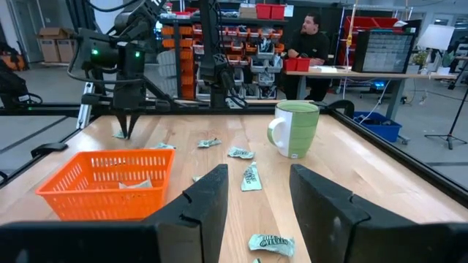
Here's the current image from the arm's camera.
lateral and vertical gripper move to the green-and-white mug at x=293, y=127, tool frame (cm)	right by 10.1, then down by 9.2
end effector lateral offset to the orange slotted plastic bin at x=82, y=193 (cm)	left by 19.3
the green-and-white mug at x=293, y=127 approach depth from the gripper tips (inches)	13.1
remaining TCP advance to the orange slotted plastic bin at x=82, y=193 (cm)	14.0
